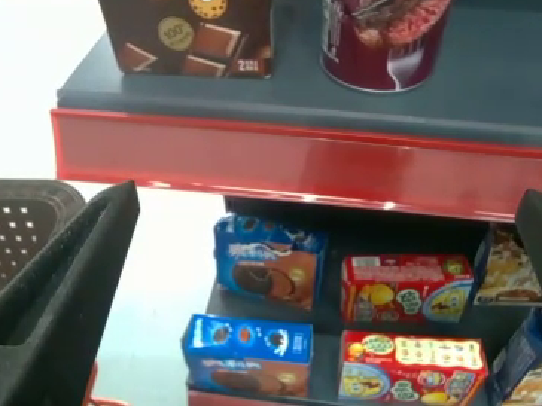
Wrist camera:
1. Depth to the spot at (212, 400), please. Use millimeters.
around 540mm
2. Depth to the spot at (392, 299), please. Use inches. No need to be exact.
around 22in
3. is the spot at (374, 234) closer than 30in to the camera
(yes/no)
yes
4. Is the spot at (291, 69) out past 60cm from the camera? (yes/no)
no
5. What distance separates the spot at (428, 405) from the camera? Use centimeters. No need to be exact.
around 52cm
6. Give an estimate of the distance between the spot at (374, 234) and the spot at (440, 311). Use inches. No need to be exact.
around 5in
